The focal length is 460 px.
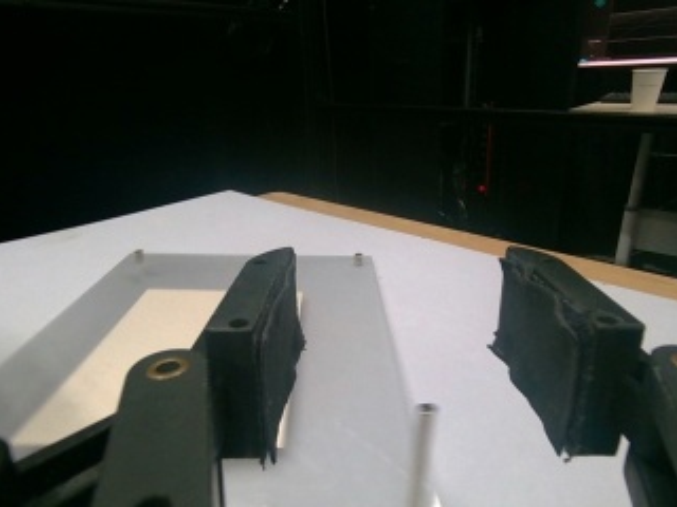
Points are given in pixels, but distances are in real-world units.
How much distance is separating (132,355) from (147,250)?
0.23m

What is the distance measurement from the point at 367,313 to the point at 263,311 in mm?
308

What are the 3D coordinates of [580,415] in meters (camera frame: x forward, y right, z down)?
(0.072, 0.039, 0.026)

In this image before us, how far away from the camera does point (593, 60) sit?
57.30 inches

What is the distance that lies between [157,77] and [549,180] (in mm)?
1439

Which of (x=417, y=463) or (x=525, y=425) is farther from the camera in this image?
(x=525, y=425)

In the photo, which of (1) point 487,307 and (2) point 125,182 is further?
(2) point 125,182

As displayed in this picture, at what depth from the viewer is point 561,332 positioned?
0.08m

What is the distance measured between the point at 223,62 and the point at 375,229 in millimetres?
994

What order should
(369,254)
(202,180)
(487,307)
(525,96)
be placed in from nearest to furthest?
(487,307), (369,254), (202,180), (525,96)

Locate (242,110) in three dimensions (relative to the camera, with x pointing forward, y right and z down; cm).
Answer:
(140.8, -29.0, -43.4)

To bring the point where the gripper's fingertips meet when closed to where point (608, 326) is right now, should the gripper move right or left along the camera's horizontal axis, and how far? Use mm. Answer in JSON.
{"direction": "right", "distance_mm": 27}

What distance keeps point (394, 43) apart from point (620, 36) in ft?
2.38

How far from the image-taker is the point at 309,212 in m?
0.66

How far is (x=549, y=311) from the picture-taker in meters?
0.08

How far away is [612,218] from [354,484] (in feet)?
6.12

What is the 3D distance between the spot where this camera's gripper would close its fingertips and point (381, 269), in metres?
0.35

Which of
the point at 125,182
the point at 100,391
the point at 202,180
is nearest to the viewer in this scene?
the point at 100,391

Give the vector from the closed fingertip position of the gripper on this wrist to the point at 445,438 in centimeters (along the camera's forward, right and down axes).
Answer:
(13.6, 4.5, 9.5)

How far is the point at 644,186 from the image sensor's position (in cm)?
149.4

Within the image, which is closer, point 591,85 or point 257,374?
point 257,374

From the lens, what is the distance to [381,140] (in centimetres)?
175.3

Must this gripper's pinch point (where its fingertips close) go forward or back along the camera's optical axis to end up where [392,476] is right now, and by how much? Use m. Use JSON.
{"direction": "forward", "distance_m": 0.114}

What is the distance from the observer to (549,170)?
1.79m

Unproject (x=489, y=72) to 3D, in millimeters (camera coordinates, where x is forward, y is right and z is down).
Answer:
(1984, 665, -794)

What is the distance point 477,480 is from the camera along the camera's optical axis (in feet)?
0.73

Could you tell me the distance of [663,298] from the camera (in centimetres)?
38.1
